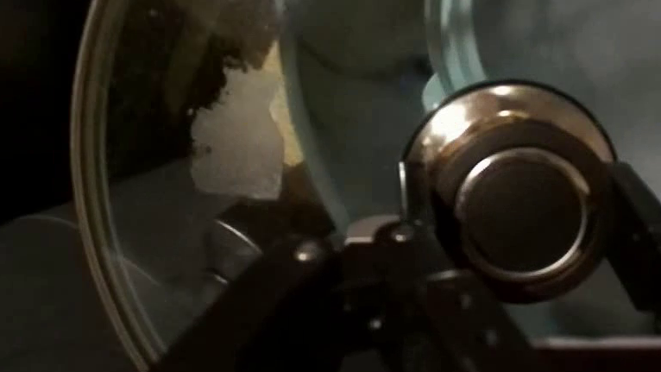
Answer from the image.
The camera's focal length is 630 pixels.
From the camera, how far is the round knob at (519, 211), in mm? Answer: approx. 152 mm
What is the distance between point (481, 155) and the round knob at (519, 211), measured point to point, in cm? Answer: approx. 1.7 cm
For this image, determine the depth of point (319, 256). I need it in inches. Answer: approx. 4.6 in
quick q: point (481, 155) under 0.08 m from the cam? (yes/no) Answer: no
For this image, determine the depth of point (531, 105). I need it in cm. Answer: approx. 15.9 cm
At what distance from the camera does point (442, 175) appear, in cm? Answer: approx. 15.5 cm
